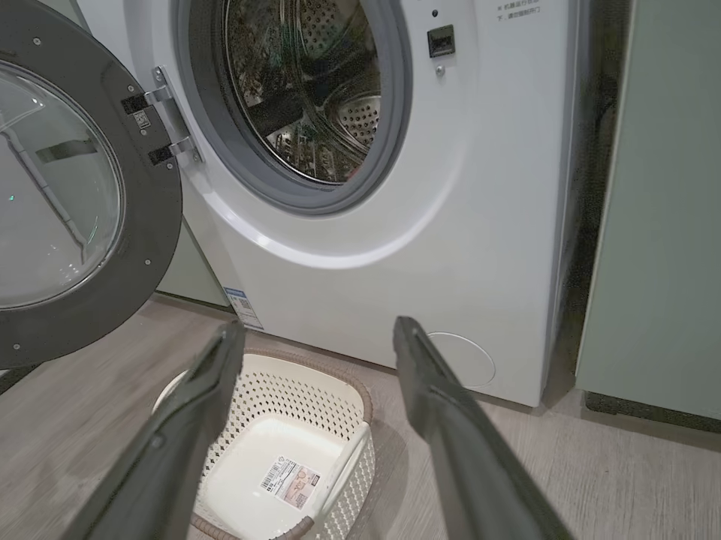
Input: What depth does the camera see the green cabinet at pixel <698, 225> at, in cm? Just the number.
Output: 31.4
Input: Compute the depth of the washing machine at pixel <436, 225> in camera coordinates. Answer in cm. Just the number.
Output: 41.6
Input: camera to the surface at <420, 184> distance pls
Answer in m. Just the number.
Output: 0.414
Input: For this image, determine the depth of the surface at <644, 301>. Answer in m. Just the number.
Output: 0.373
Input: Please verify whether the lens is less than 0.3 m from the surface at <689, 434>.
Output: No
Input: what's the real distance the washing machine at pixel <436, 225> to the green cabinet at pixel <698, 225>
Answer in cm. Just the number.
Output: 21.2
